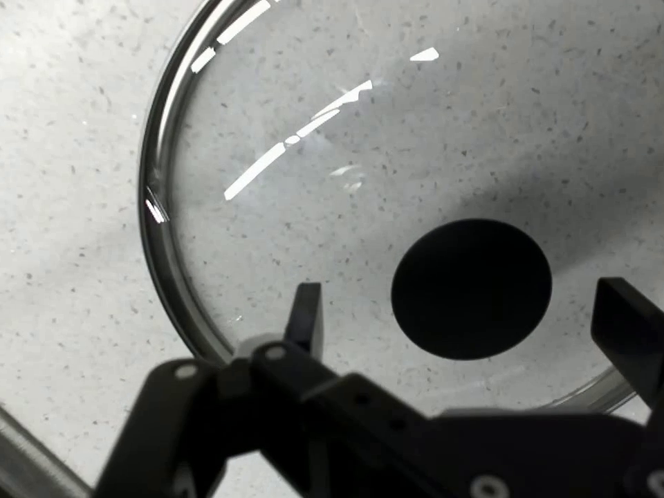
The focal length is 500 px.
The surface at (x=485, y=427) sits 8.7 centimetres from the camera.
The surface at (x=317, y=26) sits 20.7 centimetres from the camera.
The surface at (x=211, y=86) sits 21.9 centimetres from the camera.
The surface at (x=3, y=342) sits 28.0 centimetres from the camera.
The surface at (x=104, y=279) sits 26.1 centimetres from the camera.
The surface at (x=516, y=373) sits 27.3 centimetres from the camera.
